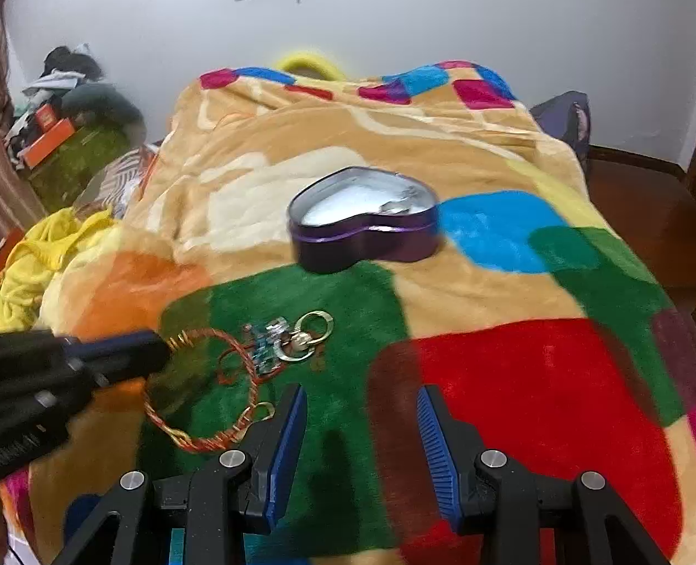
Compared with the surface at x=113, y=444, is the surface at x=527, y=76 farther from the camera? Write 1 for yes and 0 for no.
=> 1
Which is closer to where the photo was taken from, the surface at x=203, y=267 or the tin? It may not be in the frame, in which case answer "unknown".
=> tin
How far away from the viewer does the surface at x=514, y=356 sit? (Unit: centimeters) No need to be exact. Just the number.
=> 15
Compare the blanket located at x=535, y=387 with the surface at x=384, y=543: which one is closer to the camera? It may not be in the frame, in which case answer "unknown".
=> surface at x=384, y=543
